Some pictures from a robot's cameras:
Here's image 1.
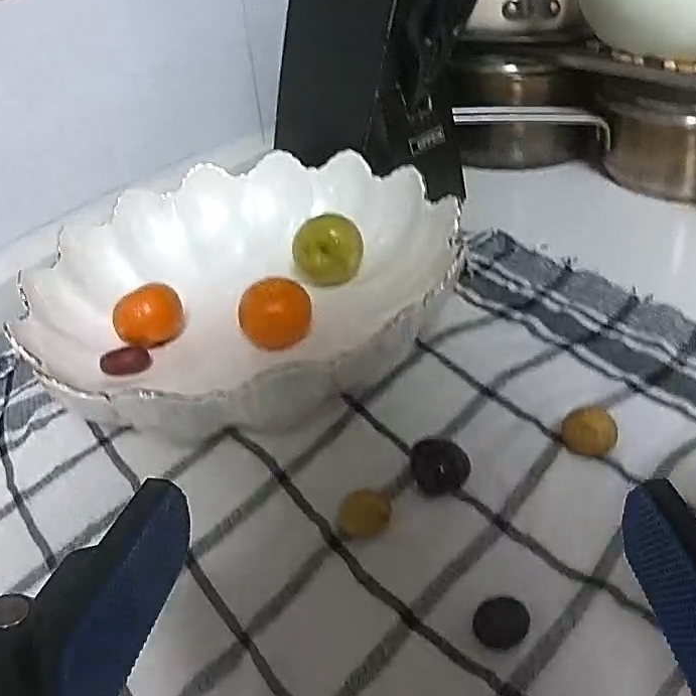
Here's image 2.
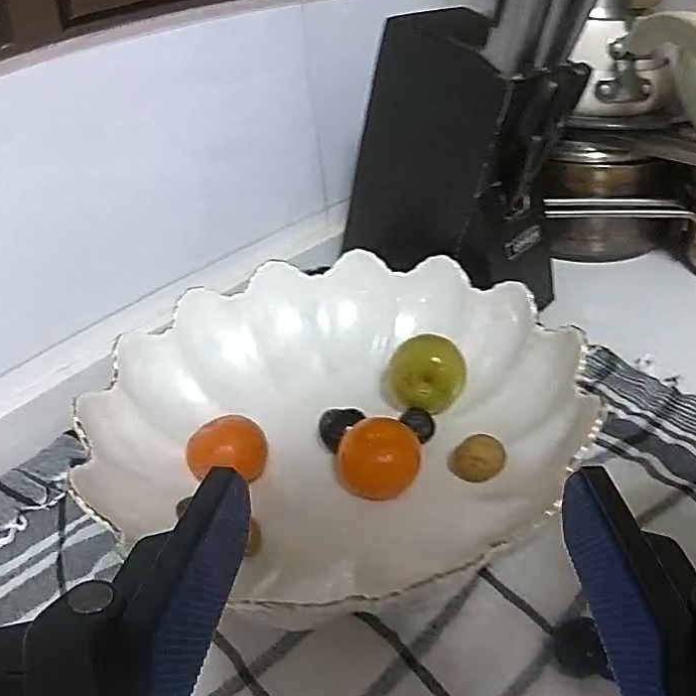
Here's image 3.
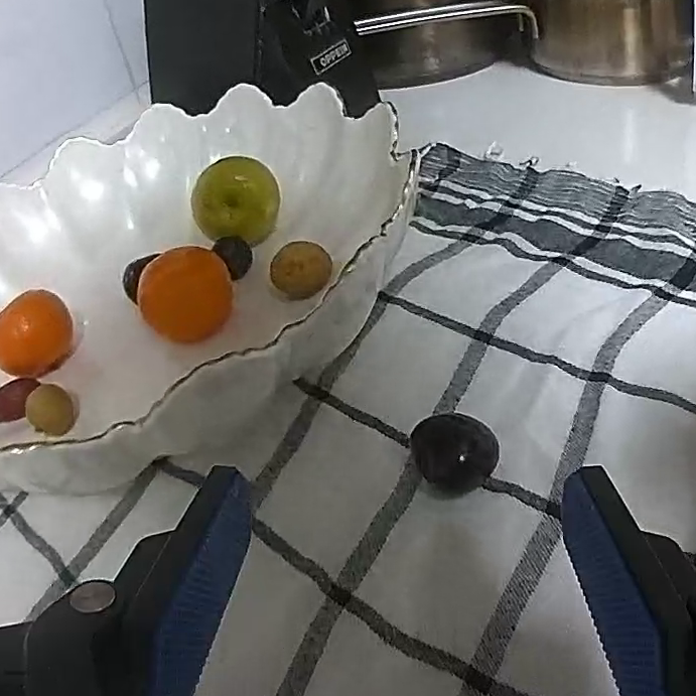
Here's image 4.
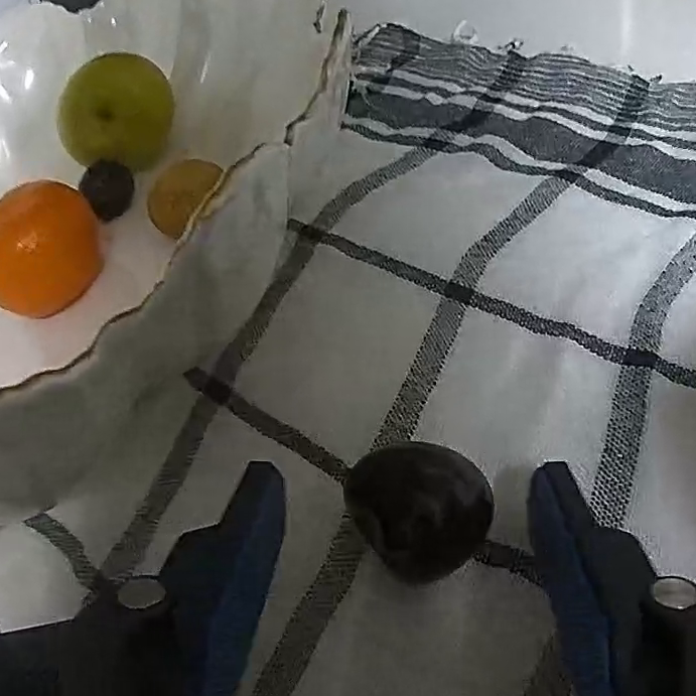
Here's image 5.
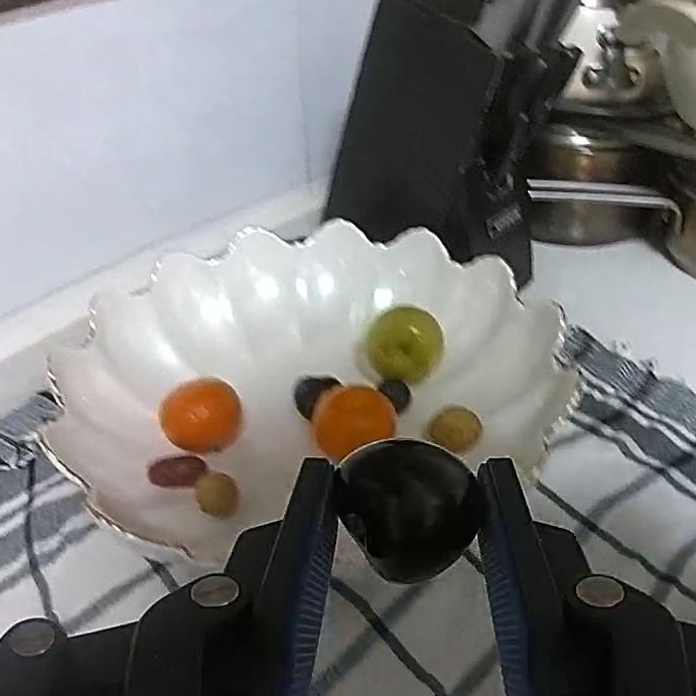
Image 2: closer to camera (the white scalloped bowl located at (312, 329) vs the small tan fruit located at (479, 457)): the small tan fruit
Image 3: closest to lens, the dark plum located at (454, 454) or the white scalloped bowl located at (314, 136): the dark plum
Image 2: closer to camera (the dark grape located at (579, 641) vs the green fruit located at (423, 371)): the dark grape
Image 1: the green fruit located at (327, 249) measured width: 5 cm
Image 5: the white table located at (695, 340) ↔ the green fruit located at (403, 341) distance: 24 cm
